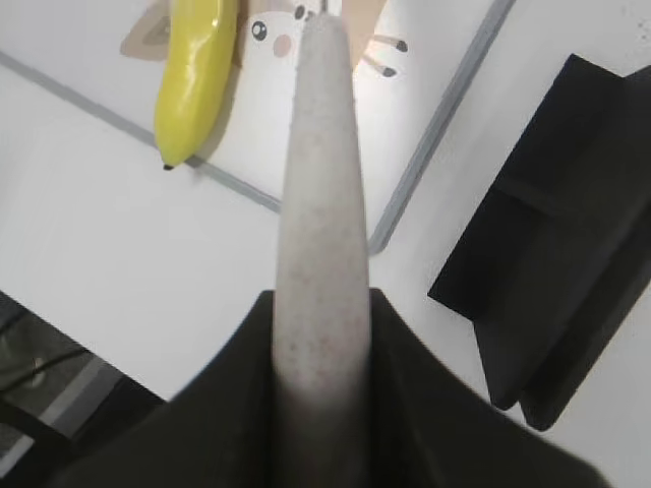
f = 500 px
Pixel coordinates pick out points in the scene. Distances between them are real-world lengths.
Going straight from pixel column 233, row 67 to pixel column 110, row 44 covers 8.6 cm.
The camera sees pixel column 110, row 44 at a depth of 32.4 cm.
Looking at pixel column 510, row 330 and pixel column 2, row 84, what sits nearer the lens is pixel column 510, row 330.
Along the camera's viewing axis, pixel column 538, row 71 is 27.3 cm out.
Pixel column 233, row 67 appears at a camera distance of 30.7 cm.
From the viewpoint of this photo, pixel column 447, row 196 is 29.3 cm away.
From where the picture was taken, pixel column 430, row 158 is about 29.2 cm away.
